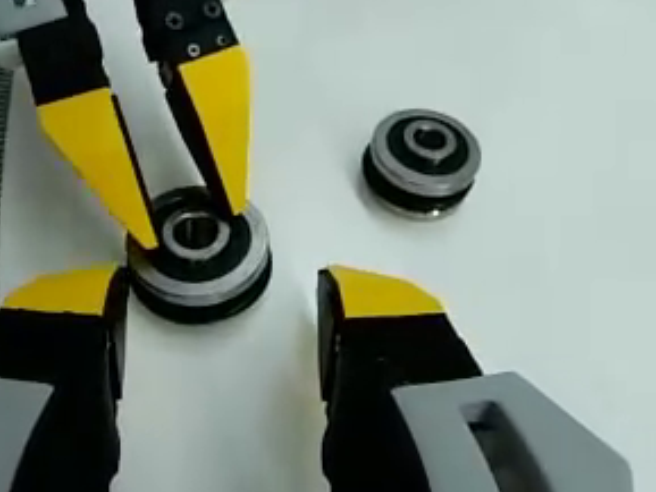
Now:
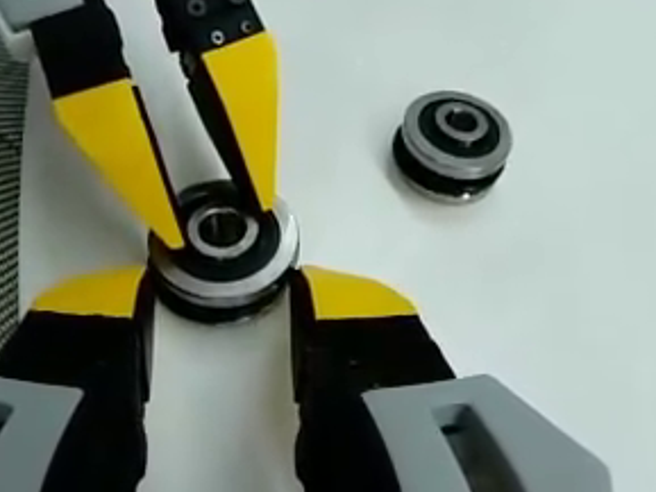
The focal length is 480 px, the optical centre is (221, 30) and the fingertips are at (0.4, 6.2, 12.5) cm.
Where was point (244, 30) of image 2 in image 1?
[218, 43]
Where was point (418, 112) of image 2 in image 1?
[387, 130]
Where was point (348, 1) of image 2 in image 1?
[324, 15]
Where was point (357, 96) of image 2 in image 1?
[330, 109]
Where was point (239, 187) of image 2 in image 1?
[212, 192]
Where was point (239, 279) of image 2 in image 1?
[210, 280]
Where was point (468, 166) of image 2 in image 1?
[436, 184]
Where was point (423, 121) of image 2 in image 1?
[391, 139]
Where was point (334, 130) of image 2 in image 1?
[306, 143]
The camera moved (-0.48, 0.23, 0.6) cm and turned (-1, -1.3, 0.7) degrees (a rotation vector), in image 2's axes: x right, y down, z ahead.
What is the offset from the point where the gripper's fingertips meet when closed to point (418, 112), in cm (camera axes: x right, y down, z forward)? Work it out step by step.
Same point in image 1: (387, 130)
Lens distortion: too large to triangulate
Estimated depth ≈ 15.7 cm
Right of the camera ≈ 6.9 cm
Down from the camera ≈ 2.9 cm
From the fingertips = (right, down, depth) − fingertips = (6.9, 2.9, 15.7) − (0.4, 6.2, 12.5) = (6.5, -3.3, 3.2) cm
Would closing now pinch that exact spot? no
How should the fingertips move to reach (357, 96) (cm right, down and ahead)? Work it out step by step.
Same point in image 1: (330, 109)
Lens distortion: too large to triangulate
Estimated depth ≈ 19.3 cm
Right of the camera = (x − centre x) × depth / focal length = (357 − 221) × 19.3 / 480 = 5.5 cm
Down from the camera = (y − centre y) × depth / focal length = (96 − 30) × 19.3 / 480 = 2.7 cm
From the fingertips = (right, down, depth) − fingertips = (5.5, 2.7, 19.3) − (0.4, 6.2, 12.5) = (5.1, -3.5, 6.8) cm
Would closing now pinch that exact spot? no
